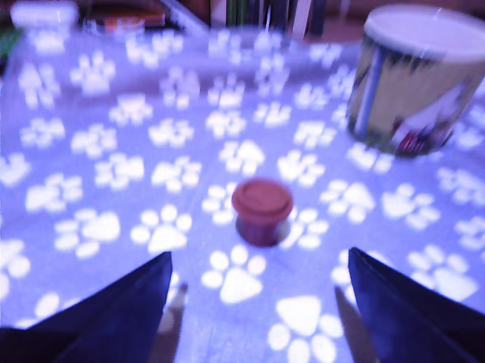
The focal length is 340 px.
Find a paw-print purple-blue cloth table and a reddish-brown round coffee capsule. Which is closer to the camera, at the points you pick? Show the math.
Paw-print purple-blue cloth table: at (98, 151), depth ≈ 24.0 cm
Reddish-brown round coffee capsule: at (261, 210), depth ≈ 16.3 cm
Compare the depths: 16.3 < 24.0
Closer: reddish-brown round coffee capsule
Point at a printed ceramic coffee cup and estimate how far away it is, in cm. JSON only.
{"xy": [414, 80], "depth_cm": 20.6}
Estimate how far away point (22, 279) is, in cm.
16.4
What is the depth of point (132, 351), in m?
0.097
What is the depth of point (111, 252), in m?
0.178
